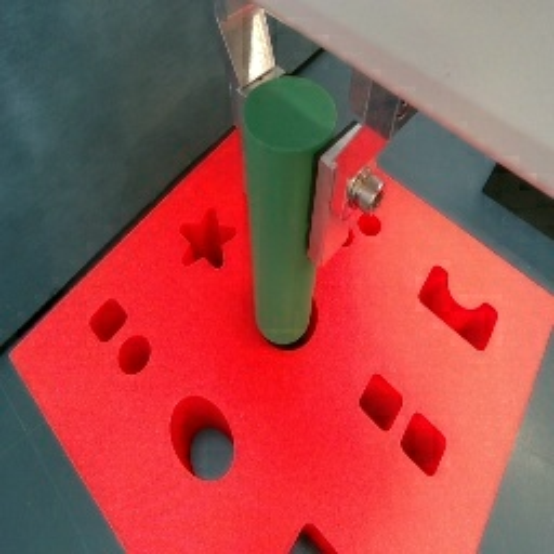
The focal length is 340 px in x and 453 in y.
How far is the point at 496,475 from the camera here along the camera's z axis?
0.534 feet

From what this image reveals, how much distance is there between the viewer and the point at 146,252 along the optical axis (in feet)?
0.712

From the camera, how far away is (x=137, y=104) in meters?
0.280

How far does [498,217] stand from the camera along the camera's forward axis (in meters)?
0.293

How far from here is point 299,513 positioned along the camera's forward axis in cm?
15.7

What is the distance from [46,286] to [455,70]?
0.278m

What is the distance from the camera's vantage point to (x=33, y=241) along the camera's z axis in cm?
24.5

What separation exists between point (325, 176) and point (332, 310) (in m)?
0.101

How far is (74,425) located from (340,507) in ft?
0.449

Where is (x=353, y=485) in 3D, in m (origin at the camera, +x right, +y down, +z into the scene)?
(0.040, 0.074, 0.161)

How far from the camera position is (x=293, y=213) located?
12.4 cm

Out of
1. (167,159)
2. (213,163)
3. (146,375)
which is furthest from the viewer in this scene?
(167,159)

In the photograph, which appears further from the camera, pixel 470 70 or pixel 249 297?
pixel 249 297

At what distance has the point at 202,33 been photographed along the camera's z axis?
1.004 ft

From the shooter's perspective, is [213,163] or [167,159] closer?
[213,163]

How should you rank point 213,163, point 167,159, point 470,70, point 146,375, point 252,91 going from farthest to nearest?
point 167,159, point 213,163, point 146,375, point 252,91, point 470,70

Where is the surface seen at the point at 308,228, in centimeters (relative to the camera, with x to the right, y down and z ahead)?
(1.5, -1.5, 13.2)

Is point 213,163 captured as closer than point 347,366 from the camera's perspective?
No

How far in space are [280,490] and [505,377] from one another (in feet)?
0.426

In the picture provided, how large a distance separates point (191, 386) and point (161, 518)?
0.159 ft

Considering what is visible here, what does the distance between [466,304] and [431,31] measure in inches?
6.57

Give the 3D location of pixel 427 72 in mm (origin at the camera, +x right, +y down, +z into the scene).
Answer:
(31, -31, 67)

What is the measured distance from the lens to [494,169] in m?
0.288
